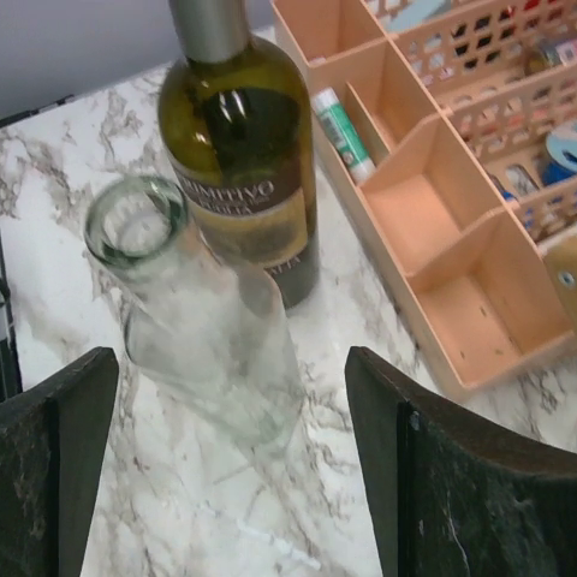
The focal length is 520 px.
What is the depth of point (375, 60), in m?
0.39
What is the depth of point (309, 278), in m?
0.37
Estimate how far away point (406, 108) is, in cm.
38.6
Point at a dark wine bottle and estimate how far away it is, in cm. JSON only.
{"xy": [232, 108], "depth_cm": 22.1}
